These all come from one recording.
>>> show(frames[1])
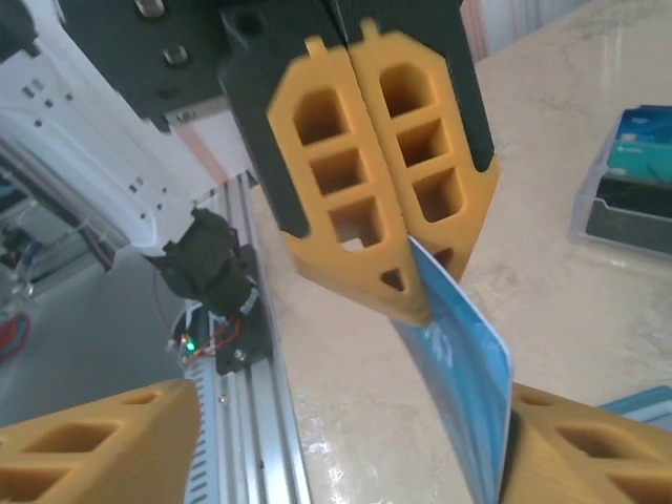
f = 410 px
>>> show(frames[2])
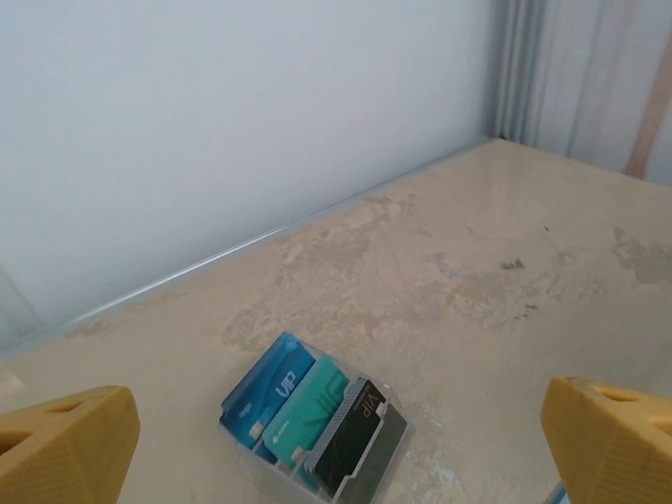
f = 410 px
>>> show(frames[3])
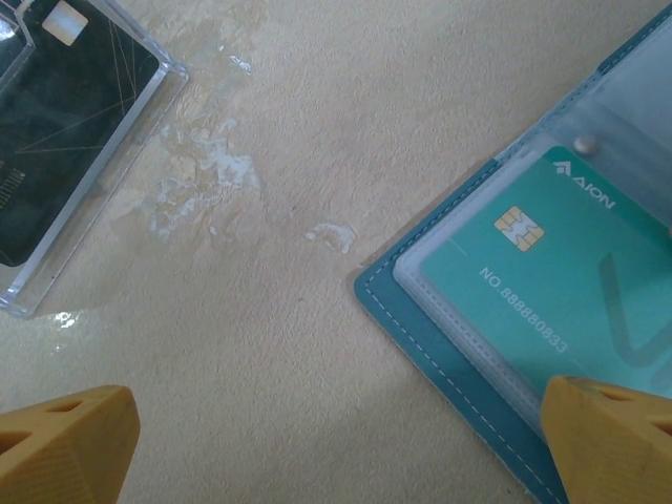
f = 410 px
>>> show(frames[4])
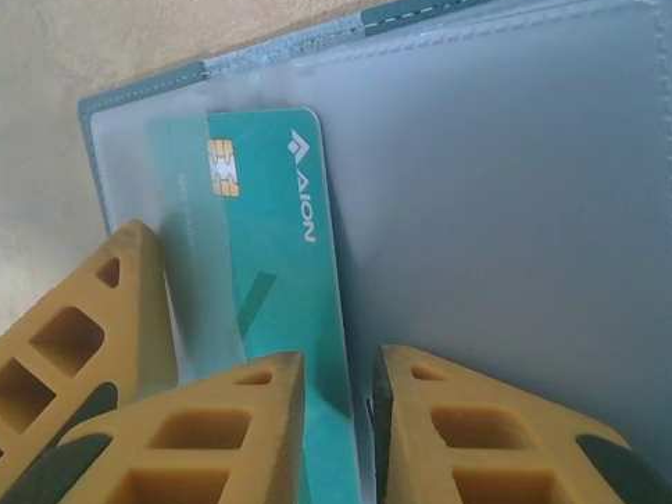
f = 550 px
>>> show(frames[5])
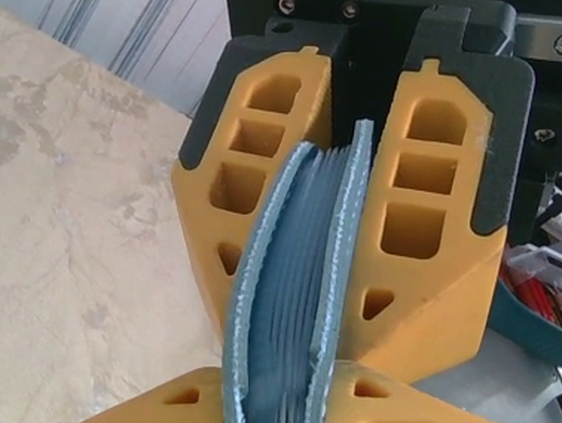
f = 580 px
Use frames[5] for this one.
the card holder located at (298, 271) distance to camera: 85 millimeters.
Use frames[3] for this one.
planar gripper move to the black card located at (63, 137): 89 millimeters left, 47 millimeters up.
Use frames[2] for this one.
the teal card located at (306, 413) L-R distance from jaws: 21 millimeters left.
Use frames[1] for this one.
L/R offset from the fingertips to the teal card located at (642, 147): 275 millimeters right.
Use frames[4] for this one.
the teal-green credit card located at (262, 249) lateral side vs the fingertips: Left.
